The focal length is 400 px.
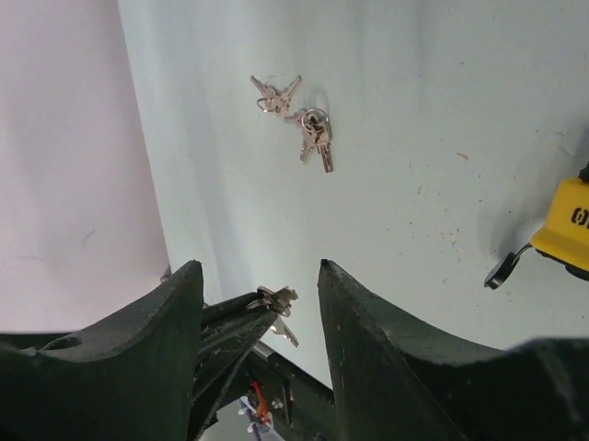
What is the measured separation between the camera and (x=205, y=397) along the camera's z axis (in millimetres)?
183

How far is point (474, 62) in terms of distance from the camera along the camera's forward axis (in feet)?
0.719

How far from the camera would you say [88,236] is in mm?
678

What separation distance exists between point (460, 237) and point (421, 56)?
0.367ft

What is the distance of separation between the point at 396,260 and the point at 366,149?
0.084 m

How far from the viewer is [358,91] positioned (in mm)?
284

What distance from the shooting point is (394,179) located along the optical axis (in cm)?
28.0

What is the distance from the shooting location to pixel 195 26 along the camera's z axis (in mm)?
429

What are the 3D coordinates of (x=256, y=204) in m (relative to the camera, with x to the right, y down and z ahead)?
(-0.042, -0.017, 0.428)

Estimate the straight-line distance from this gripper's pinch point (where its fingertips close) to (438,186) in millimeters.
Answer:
153

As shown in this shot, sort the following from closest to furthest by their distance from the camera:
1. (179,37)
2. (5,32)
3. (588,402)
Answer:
1. (588,402)
2. (179,37)
3. (5,32)

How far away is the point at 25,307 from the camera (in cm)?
63.1

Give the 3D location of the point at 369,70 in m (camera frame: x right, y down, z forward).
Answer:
(0.050, -0.102, 0.272)

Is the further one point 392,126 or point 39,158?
point 39,158

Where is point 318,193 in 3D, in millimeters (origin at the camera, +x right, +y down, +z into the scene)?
(20, -23, 345)

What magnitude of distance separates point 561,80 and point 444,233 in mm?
105

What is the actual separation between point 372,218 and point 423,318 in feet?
0.266

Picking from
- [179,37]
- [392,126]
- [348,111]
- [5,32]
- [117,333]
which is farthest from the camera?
[5,32]

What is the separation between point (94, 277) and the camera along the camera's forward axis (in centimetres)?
69.6

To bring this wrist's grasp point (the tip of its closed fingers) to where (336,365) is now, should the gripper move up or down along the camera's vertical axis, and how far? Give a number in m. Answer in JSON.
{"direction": "down", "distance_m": 0.023}

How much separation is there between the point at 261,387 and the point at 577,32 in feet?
1.571

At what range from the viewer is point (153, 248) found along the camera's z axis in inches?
29.81

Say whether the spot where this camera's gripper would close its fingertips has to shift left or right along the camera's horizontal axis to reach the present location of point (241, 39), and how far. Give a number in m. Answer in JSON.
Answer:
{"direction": "left", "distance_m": 0.038}

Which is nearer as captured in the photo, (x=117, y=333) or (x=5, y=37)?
(x=117, y=333)

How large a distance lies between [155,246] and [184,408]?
2.286 feet

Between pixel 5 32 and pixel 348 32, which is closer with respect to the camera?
pixel 348 32

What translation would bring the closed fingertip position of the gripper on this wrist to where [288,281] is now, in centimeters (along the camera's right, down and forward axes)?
(0.6, 4.7, 26.9)
